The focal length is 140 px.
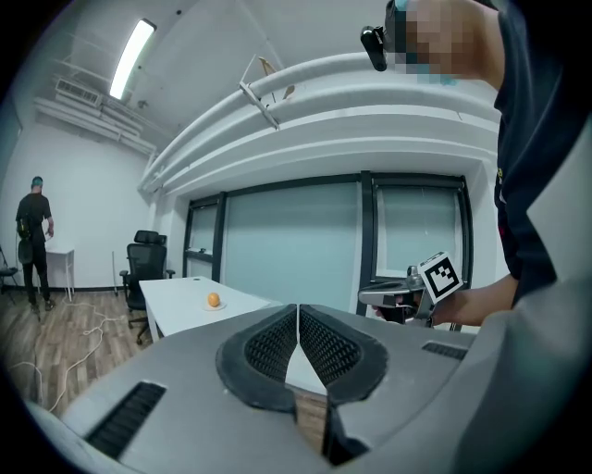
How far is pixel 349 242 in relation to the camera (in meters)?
1.138

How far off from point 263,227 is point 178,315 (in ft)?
3.658

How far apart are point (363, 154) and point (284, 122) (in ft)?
1.986

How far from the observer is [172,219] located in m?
1.780

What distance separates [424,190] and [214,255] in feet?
7.675

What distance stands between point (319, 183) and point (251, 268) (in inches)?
45.58

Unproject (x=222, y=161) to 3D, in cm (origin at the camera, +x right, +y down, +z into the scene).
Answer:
(-81.8, -82.3, 132.2)

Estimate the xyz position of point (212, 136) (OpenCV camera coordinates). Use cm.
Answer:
(-74.2, -87.7, 96.0)

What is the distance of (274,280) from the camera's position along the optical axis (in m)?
1.384

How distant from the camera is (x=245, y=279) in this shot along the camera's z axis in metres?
1.530

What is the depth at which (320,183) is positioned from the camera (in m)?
1.249

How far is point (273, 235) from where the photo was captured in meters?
1.433

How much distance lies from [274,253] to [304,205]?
0.573 metres

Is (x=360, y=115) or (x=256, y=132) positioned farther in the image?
(x=256, y=132)

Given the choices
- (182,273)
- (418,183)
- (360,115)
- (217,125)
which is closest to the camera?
(360,115)

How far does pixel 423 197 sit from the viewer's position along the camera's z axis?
912mm

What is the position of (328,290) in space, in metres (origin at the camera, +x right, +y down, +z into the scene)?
(0.281, 0.476, 1.168)

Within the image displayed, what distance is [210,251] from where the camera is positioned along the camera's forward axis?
180.9cm

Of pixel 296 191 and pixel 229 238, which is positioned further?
pixel 229 238

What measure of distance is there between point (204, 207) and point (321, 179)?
1.823 meters

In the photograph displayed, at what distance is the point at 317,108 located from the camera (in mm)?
696

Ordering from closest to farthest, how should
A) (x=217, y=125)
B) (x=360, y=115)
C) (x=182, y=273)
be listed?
1. (x=360, y=115)
2. (x=217, y=125)
3. (x=182, y=273)

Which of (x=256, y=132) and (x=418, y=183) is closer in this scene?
(x=418, y=183)
